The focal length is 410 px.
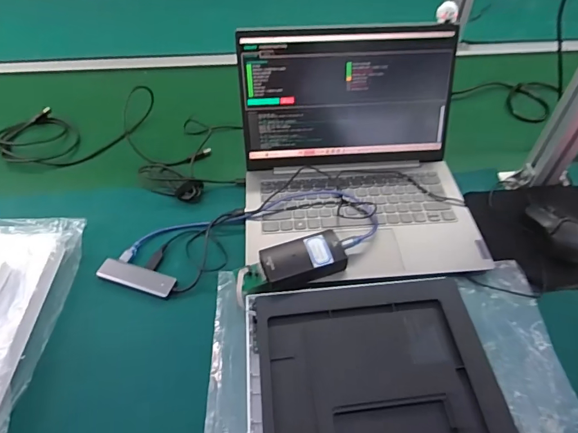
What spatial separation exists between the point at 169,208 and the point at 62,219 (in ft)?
0.473

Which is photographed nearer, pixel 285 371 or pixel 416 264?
pixel 285 371

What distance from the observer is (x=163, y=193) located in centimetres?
63.2

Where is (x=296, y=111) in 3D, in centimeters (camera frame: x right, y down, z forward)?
(1.2, -16.3, 63.9)

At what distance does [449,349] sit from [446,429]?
0.084 m

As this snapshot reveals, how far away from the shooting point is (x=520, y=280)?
0.525 meters

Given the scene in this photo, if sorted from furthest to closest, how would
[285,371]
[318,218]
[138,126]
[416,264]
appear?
1. [138,126]
2. [318,218]
3. [416,264]
4. [285,371]

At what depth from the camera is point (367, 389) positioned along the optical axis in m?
0.427

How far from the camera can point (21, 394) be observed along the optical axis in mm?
452

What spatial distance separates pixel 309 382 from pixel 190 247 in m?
0.247

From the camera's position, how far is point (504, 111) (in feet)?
2.699

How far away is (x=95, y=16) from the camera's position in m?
1.309

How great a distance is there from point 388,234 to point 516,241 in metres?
0.184

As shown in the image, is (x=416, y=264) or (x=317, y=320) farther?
(x=416, y=264)

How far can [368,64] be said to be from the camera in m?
0.612

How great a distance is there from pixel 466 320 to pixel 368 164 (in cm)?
29.2

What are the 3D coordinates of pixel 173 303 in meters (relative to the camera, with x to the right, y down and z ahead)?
(-0.144, 0.109, 0.524)

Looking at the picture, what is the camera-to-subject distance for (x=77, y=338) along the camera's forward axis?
19.41 inches

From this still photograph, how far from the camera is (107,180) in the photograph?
66.2cm

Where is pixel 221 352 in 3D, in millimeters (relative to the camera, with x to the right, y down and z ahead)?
(-78, 159, 486)

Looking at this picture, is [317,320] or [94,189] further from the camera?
[94,189]

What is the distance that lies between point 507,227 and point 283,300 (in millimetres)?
351

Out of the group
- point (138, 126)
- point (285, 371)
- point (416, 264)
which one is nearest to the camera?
point (285, 371)
